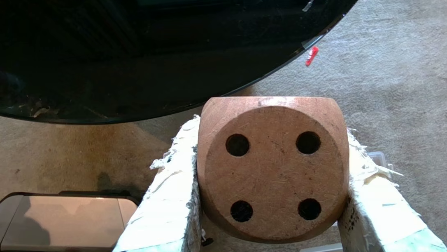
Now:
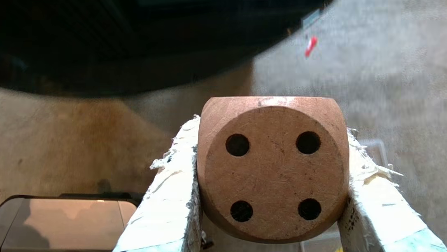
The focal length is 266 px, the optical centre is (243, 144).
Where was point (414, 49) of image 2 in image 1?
[416, 59]
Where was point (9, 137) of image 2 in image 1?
[6, 146]
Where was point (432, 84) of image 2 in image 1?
[434, 95]
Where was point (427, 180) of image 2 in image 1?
[427, 192]
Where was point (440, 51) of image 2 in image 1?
[442, 61]
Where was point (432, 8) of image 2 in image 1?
[434, 17]
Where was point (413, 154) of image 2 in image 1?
[413, 166]
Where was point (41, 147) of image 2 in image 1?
[39, 156]
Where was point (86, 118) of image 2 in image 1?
[84, 128]
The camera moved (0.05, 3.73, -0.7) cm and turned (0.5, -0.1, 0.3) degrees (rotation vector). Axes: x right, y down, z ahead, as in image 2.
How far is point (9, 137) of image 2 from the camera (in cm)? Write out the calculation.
Match in image 1: (6, 146)
Lens distortion: small
Without the rotation = (6, 146) rotated by (-0.5, 0.1, -0.3) degrees = (7, 150)
Parallax in y = 150 - 137 = 13 px
Pixels from centre = 150 - 144 = 6 px
Depth = (focal length · move down - pixels from centre · move ahead) / parallax = (266 · 3.73 - 6 · (-0.7)) / 13 = (992.18 - (-4.2)) / 13 = 996.38 / 13 = 76.6 cm
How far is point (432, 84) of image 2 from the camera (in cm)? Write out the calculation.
Match in image 1: (434, 95)
Lens distortion: small
Without the rotation = (434, 95) rotated by (-0.5, 0.1, -0.3) degrees = (434, 96)
Parallax in y = 96 - 84 = 12 px
Pixels from centre = 96 - 144 = -48 px
Depth = (focal length · move down - pixels from centre · move ahead) / parallax = (266 · 3.73 - (-48) · (-0.7)) / 12 = (992.18 - 33.6) / 12 = 958.58 / 12 = 79.9 cm
